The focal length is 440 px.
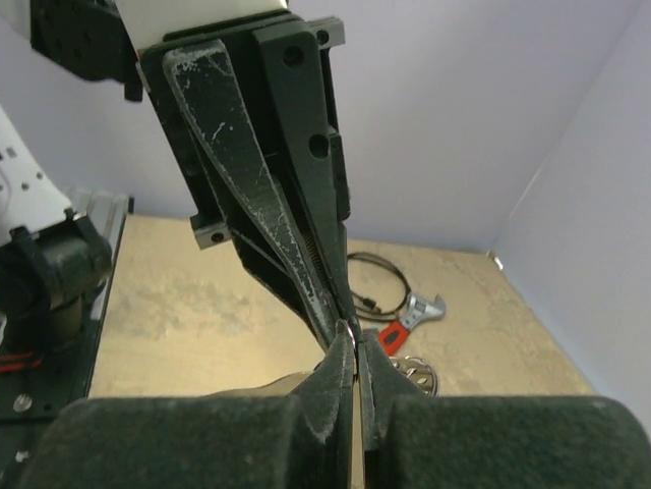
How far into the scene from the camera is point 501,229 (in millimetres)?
955

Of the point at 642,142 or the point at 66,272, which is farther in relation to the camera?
the point at 642,142

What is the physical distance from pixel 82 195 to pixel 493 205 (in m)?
0.753

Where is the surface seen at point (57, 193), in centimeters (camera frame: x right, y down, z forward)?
(-24.1, -4.6, 41.9)

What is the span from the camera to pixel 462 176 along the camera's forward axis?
2.769ft

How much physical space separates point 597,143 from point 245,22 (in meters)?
0.794

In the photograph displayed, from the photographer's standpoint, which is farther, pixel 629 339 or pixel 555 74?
pixel 555 74

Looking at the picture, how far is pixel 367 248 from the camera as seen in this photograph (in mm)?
830

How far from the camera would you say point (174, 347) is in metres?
0.532

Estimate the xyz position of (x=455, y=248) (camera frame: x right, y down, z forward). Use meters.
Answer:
(0.286, 0.008, 0.953)

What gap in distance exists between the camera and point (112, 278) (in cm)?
60.5

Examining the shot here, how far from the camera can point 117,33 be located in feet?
0.796

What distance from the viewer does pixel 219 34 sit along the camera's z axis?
0.513 feet

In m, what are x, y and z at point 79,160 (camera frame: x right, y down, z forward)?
(-0.361, -0.124, 0.683)

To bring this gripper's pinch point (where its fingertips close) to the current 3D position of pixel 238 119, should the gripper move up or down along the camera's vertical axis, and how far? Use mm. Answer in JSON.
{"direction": "up", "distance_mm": 72}

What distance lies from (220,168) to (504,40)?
70.2cm

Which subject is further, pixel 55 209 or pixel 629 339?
pixel 629 339

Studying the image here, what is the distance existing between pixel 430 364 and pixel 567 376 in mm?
257

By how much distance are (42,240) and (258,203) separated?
0.324 m

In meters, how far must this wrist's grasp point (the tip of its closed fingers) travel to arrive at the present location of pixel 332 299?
0.023

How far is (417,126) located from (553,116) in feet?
0.930

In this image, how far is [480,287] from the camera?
830 mm

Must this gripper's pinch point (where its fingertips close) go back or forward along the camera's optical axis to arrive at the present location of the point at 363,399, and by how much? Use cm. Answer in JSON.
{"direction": "back", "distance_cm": 6.1}

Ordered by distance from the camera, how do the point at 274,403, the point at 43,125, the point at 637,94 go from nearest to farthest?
the point at 274,403 → the point at 43,125 → the point at 637,94

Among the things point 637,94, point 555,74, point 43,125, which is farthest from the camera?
point 555,74

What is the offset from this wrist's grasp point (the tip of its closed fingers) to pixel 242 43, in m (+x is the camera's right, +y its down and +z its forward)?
(-0.040, -0.099, 0.012)

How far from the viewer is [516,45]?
0.711m
